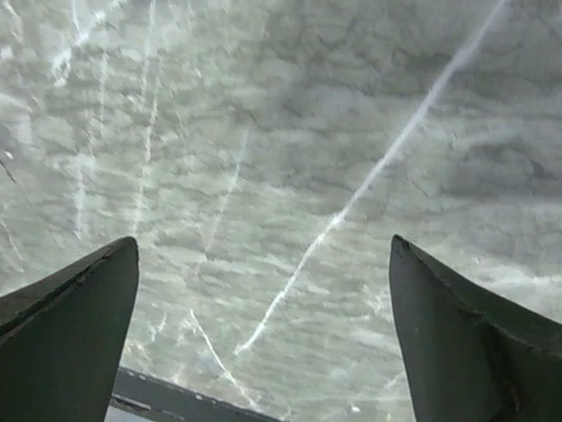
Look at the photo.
Query: From the viewpoint of this shot, is the surface at (491, 390) under 16 cm away? (yes/no)
Result: Yes
Query: Who's farther from the camera here, the surface at (207, 300) or the surface at (545, 250)?
Result: The surface at (207, 300)
Query: Could you estimate how far the surface at (225, 376) is from the camera?
Result: Approx. 35.7 cm
Query: Who's farther from the camera here, the surface at (355, 142) or the surface at (561, 351)?
Result: The surface at (355, 142)
Query: Please determine how far apart the surface at (207, 300) and the surface at (225, 376) are.
Result: Approx. 10.8 cm
